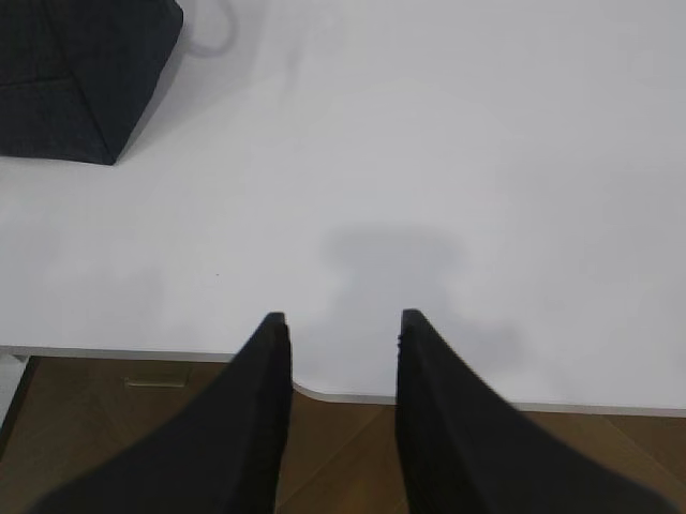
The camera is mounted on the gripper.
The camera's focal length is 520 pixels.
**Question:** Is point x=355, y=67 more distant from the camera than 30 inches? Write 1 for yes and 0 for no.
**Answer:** 0

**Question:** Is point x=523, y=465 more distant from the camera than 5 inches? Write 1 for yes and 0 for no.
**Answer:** 0

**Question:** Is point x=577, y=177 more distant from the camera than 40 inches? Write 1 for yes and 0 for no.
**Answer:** 0

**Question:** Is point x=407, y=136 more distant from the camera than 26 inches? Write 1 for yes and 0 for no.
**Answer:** 0

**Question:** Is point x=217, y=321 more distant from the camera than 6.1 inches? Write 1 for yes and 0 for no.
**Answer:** 1

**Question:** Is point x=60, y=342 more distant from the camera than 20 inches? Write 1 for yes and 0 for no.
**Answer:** 0

